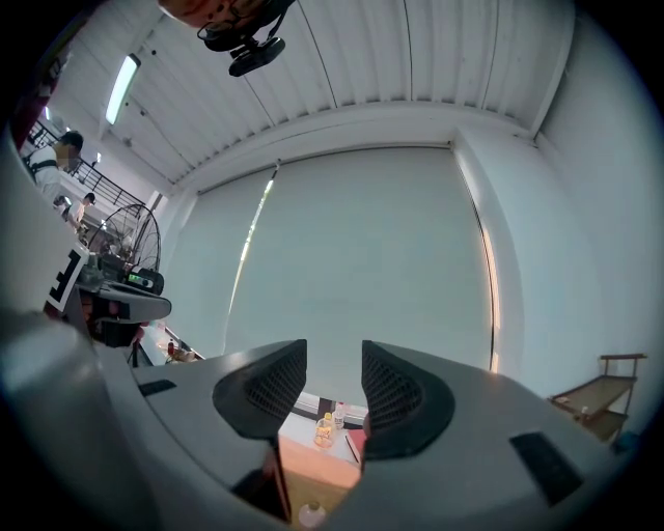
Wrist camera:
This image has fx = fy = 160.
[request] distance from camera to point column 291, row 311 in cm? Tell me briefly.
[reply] I'd say 94.2 cm.
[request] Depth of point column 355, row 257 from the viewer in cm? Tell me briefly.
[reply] Roughly 95.1 cm from the viewpoint.
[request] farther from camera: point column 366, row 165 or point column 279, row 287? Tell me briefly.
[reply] That would be point column 366, row 165.
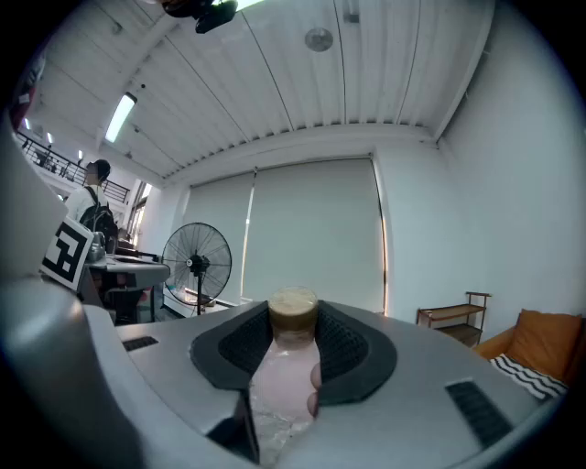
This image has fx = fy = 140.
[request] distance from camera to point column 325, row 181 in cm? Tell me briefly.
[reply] I'd say 177.6 cm.
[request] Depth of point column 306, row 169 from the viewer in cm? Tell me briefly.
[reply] Roughly 190.3 cm from the viewpoint.
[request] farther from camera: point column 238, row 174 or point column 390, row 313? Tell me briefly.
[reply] That would be point column 238, row 174.
